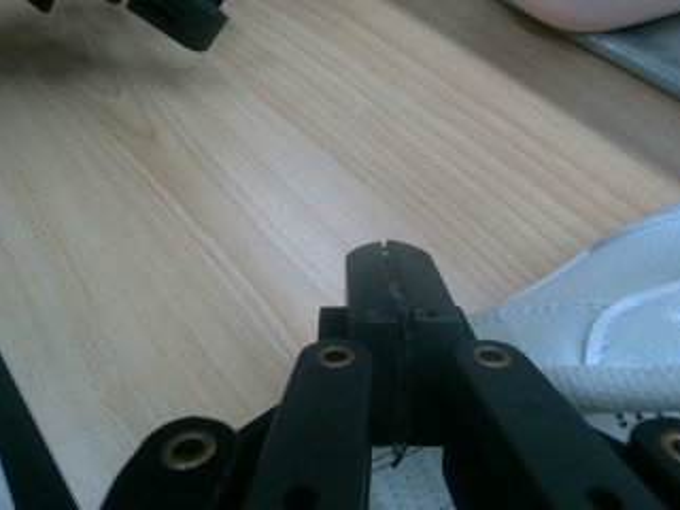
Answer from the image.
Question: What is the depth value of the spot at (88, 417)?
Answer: Seen from the camera, the spot at (88, 417) lies at a depth of 0.16 m.

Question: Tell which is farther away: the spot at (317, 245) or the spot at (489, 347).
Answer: Comparing the spot at (489, 347) and the spot at (317, 245), the more distant object is the spot at (317, 245).

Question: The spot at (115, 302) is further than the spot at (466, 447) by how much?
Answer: The difference in camera distance, the spot at (115, 302) minus the spot at (466, 447), is 0.12 m.

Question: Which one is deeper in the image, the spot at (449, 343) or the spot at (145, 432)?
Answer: Out of the spot at (145, 432) and the spot at (449, 343), the one further from the camera is the spot at (145, 432).

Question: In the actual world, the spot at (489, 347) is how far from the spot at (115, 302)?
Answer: The vector from the spot at (489, 347) to the spot at (115, 302) has a length of 0.16 m.

